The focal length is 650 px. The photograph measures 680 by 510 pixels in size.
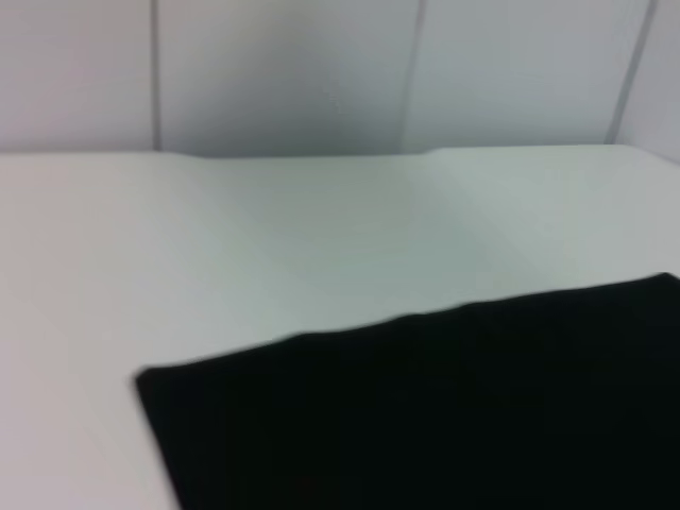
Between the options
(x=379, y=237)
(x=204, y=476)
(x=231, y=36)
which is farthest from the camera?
(x=231, y=36)

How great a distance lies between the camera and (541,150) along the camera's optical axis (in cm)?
98.1

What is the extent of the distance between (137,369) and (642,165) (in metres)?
0.836

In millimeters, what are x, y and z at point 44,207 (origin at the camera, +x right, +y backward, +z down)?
(-274, -619, -48)

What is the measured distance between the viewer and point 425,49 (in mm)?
878

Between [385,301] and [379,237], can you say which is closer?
[385,301]

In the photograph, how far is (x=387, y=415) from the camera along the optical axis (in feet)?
1.351

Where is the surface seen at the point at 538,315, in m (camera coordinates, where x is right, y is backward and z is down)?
(0.172, -0.544, 0.047)

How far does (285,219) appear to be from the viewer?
0.656 m

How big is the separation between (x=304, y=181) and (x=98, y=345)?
0.371 meters

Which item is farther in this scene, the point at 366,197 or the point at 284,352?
the point at 366,197

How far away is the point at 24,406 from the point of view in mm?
387

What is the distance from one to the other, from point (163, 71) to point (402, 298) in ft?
1.375

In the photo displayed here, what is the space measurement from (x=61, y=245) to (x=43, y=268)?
40 mm

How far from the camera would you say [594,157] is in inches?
38.64

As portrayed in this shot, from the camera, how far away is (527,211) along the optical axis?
2.475 feet

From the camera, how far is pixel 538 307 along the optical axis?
55.5cm

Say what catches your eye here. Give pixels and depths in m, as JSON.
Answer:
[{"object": "black shirt", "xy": [446, 414], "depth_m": 0.420}, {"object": "white panelled wall", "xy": [320, 75], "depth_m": 0.837}]
